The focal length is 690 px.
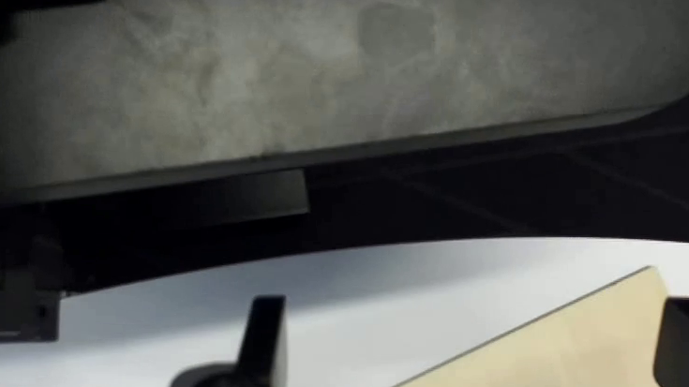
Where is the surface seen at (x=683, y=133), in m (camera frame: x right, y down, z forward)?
(0.560, -0.098, 1.151)

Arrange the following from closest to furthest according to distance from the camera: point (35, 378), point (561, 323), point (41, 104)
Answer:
1. point (41, 104)
2. point (561, 323)
3. point (35, 378)

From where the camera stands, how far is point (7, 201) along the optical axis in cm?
15.8

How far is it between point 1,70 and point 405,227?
0.89 meters

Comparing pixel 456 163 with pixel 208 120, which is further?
pixel 456 163

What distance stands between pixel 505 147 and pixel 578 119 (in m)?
0.92

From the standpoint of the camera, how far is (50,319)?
7.91 inches

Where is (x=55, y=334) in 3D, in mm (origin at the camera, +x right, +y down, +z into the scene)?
(-90, 44, 211)

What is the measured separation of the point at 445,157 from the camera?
3.487 ft

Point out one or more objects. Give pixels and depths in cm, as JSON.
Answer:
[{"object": "panel", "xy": [569, 364], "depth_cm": 20.6}]

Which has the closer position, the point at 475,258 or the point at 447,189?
the point at 475,258

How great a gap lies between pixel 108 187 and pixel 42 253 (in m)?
0.05

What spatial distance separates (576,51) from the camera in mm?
189

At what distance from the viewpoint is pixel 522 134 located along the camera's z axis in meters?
0.19

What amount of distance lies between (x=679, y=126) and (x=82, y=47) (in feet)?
3.83

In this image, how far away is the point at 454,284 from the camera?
322mm

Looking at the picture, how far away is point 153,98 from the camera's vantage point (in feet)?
0.54

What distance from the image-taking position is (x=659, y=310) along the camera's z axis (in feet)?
0.72
